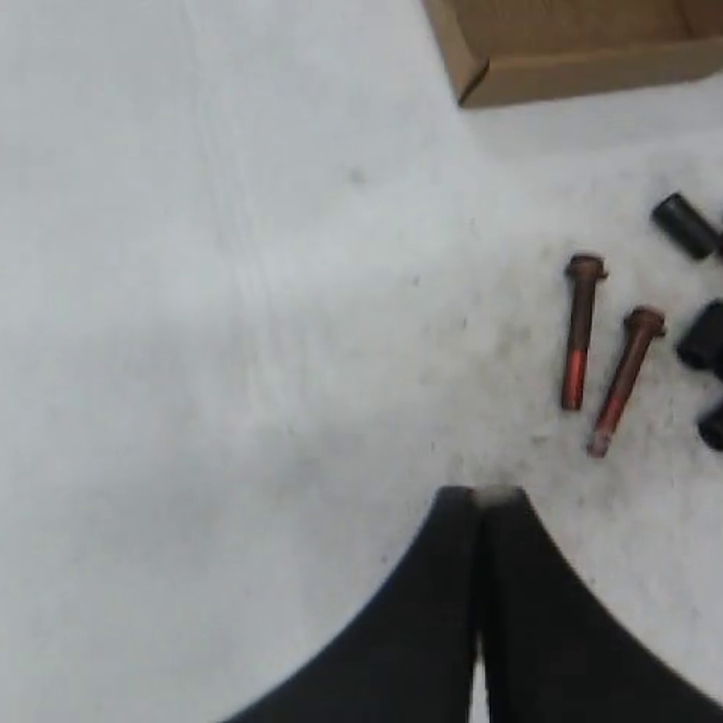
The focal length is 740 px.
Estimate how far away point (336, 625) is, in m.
0.283
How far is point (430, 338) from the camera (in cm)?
32.1
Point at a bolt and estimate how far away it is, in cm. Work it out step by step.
Position in the image: (643, 324)
Edges: (612, 437), (651, 307)
Size in the image = √((651 − 612)² + (437 − 307)²) = 136 px
Real size ≈ 6.4 cm
Depth = focal length × real size / size in the image = 740 × 6.4 / 136 = 34.8 cm
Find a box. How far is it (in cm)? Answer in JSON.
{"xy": [604, 59], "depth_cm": 33.7}
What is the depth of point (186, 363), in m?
0.287
